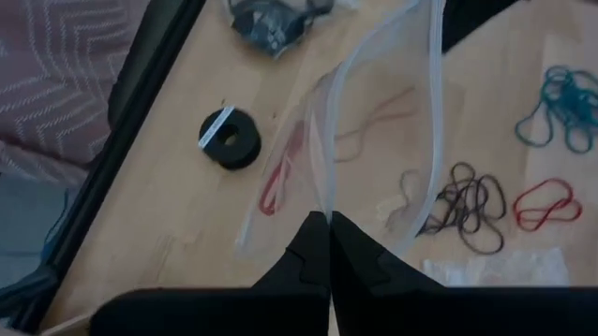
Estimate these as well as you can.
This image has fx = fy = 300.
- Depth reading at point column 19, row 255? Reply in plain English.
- Point column 19, row 255 sits about 106.1 cm away.
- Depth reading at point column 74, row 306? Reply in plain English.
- Point column 74, row 306 sits about 33.4 cm away.
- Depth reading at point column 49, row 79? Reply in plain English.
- Point column 49, row 79 sits about 88.6 cm away.
